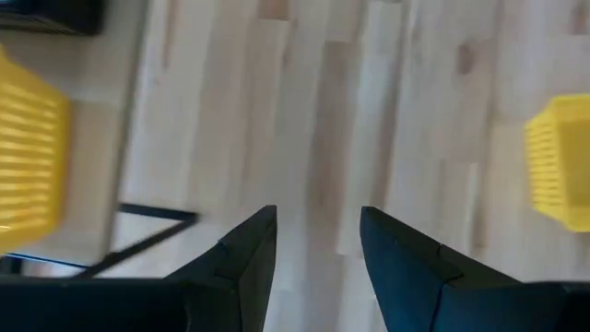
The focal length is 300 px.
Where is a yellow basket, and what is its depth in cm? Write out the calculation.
Position in the image: (33, 104)
Edges: (34, 76), (34, 240)
Size in pixels = 240 − 76 = 164 px
Actual size ≈ 9.4 cm
Distance from the camera = focal length × actual size ÷ size in pixels = 300 × 9.4 ÷ 164 = 17.2 cm
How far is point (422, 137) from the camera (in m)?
0.318
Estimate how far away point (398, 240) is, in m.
0.077
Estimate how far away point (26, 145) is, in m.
0.164
